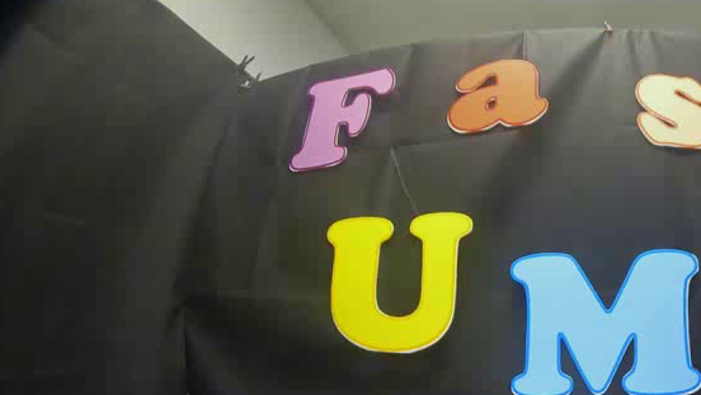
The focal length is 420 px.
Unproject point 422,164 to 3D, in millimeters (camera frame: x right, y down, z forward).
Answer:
(150, -81, 894)

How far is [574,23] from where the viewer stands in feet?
6.41

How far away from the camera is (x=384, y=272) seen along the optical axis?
81.0 centimetres

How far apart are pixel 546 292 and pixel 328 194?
21.50 inches

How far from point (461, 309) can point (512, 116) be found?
0.48 m

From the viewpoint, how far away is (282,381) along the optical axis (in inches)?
32.87

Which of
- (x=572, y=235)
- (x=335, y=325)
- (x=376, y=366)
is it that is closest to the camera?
(x=572, y=235)

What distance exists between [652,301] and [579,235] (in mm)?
191

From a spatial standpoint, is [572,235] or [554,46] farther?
[554,46]

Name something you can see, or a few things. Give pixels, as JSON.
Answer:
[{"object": "black cloth wall", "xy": [99, 329]}]

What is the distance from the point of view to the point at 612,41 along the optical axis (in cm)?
85.3

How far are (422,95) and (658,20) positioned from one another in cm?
173.0

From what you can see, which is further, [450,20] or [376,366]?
[450,20]

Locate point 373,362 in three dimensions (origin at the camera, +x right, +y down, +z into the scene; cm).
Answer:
(2.9, 35.5, 74.6)

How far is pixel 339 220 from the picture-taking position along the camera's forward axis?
921 mm

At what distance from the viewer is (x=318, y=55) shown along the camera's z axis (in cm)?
254.6

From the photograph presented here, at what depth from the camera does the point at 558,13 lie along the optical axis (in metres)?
1.95

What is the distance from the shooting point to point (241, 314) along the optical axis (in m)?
0.94
